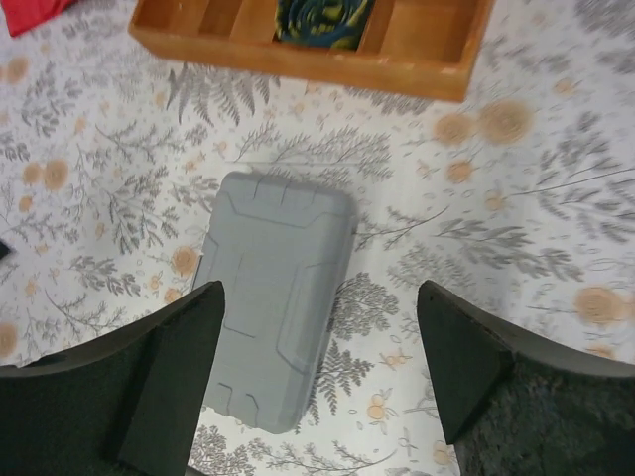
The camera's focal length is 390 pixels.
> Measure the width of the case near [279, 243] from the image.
116 millimeters.
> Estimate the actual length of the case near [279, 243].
190 millimeters.
